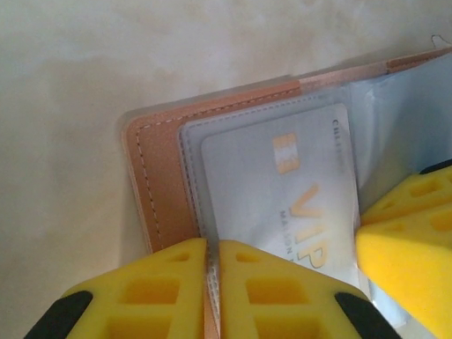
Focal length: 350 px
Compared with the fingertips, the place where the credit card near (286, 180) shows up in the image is higher.
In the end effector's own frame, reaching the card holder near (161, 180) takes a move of 1 cm left, 2 cm up and 1 cm forward.
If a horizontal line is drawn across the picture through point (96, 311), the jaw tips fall above it.
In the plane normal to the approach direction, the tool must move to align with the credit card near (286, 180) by 2 cm right and 1 cm up.
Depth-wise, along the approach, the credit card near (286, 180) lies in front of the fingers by 2 cm.
